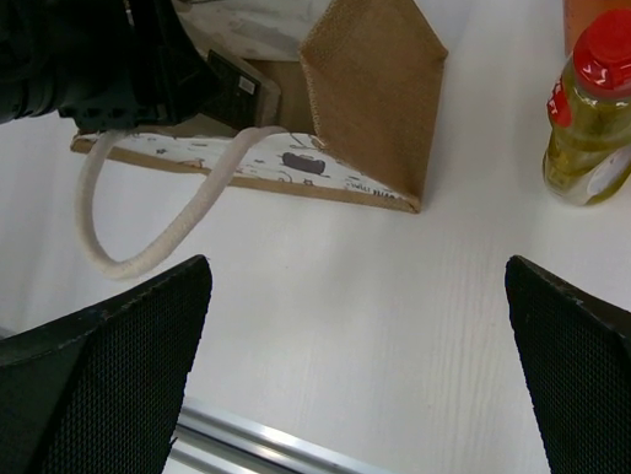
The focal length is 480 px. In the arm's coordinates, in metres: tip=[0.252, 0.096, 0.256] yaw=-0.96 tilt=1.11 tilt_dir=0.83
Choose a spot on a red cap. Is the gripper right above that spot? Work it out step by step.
Red cap: pixel (618, 50)
Going straight down, the gripper lands at: (484, 278)
Gap right in the picture ≈ 0.082 m
Gap up in the picture ≈ 0.073 m
Picture right, in the arm's axes = (cos(yaw), sin(yaw)) = (cos(-0.96), sin(-0.96)) = (0.574, -0.819)
Picture up, in the arm's axes = (-sin(yaw), cos(yaw)) = (0.819, 0.574)
Move = gap right × picture right + gap up × picture up = 0.082 × (0.574, -0.819) + 0.073 × (0.819, 0.574) = (0.107, -0.025) m
New position = tip + move = (0.252, 0.096) + (0.107, -0.025) = (0.359, 0.071) m
Distance to move = √(0.107² + (-0.025)²) = 0.110 m
Lined up (within 0.02 m)? 0.110 ≥ 0.02, so no
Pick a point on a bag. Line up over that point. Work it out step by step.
Bag: pixel (332, 33)
Going straight down, the gripper lands at: (484, 278)
Gap right in the picture ≈ -0.057 m
Gap up in the picture ≈ 0.137 m
Picture right, in the arm's axes = (cos(yaw), sin(yaw)) = (cos(-0.96), sin(-0.96)) = (0.574, -0.819)
Picture up, in the arm's axes = (-sin(yaw), cos(yaw)) = (0.819, 0.574)
Move = gap right × picture right + gap up × picture up = -0.057 × (0.574, -0.819) + 0.137 × (0.819, 0.574) = (0.079, 0.125) m
New position = tip + move = (0.252, 0.096) + (0.079, 0.125) = (0.331, 0.221) m
Distance to move = √(0.079² + 0.125²) = 0.148 m
Lined up already (within 0.02 m)? 0.148 ≥ 0.02, so no
